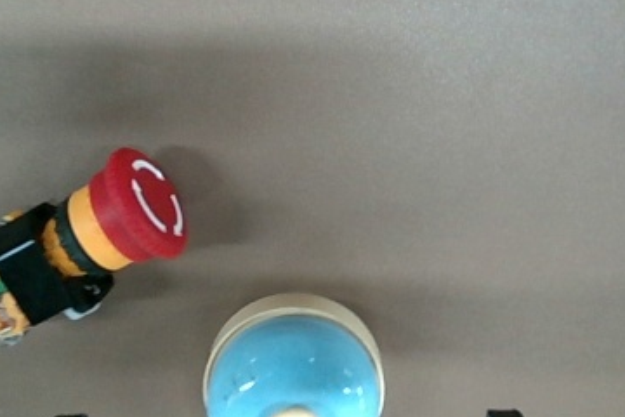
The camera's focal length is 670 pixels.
**From the camera's view, the translucent blue dome bell at (296,364) is on which side of the red button at (138,207): left or right?**
Right.

**Which way does the red button at (138,207) slide in the picture if it's pulled away from the translucent blue dome bell at (296,364), right or left?**
Left.

